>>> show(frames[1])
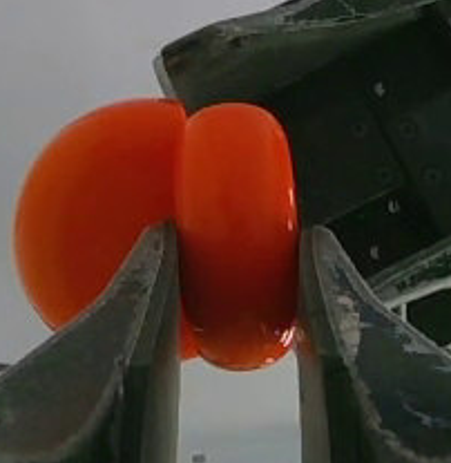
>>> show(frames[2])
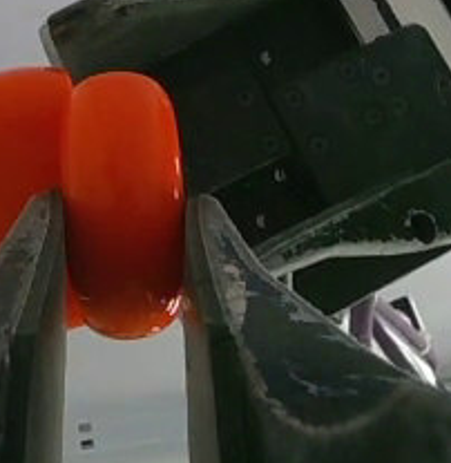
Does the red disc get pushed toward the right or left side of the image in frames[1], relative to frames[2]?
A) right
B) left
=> A
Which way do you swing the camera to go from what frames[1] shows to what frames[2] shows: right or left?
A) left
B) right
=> B
